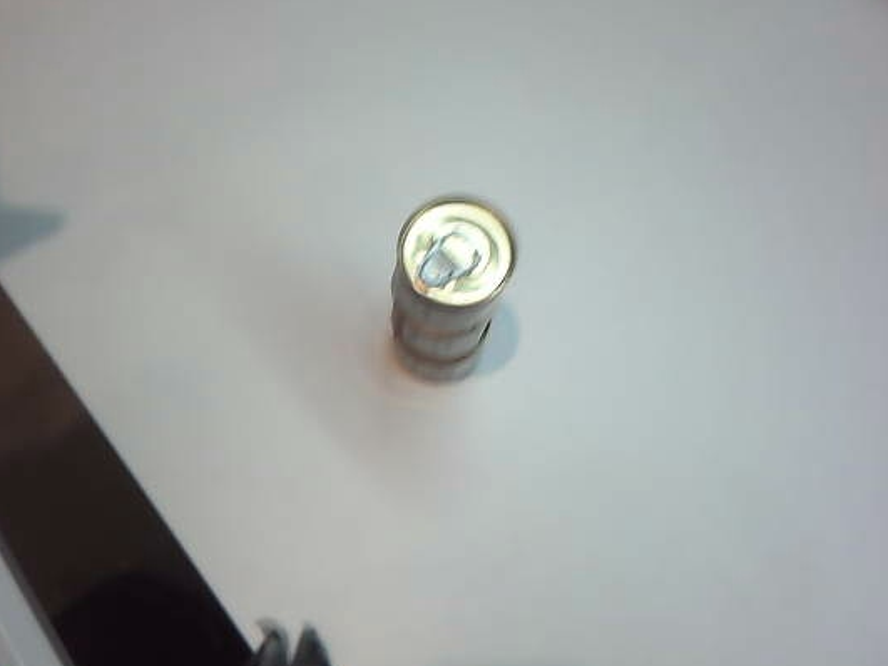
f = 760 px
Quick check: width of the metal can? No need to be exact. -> 5 centimetres
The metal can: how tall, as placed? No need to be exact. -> 11 centimetres
